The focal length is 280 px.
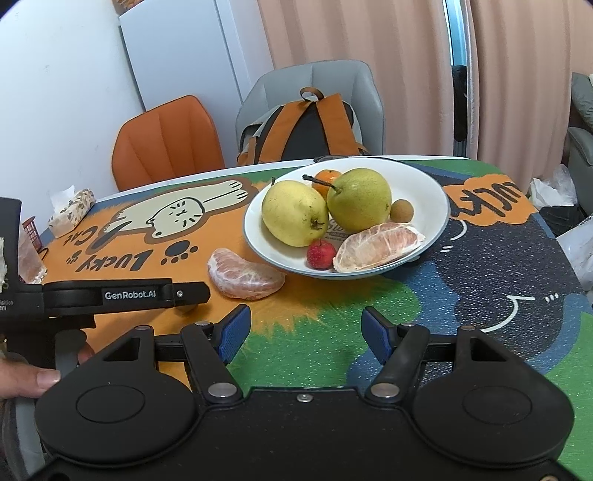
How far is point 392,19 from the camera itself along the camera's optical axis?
97.6 centimetres

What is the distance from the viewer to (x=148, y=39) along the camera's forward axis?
2.586ft

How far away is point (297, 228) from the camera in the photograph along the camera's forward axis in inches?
9.56

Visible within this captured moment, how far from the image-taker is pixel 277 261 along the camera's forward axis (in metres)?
0.23

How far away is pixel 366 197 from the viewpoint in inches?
8.79

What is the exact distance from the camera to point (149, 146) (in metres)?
0.96

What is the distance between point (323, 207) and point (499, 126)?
156.8cm

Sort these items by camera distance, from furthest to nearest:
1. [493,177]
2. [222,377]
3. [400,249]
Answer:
[493,177] > [400,249] > [222,377]

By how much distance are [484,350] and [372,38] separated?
4.897 ft

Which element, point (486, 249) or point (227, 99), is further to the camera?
point (227, 99)

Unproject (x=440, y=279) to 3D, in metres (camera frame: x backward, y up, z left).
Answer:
(-0.220, -0.031, -0.119)

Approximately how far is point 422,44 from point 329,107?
0.92 meters

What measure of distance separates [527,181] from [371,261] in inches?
72.91

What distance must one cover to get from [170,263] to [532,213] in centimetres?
45.6

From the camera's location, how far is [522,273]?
198mm

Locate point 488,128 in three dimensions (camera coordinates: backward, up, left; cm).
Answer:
(-120.3, 65.0, -103.5)

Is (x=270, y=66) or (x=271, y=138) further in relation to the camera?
(x=270, y=66)

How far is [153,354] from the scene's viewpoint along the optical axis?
0.227 feet

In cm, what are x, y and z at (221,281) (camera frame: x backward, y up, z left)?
(-24.2, -3.3, 7.5)

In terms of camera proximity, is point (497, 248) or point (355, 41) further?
point (355, 41)

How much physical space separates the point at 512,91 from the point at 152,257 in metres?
1.74

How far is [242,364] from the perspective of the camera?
0.19 m

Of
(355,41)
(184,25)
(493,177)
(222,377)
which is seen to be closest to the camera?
(222,377)
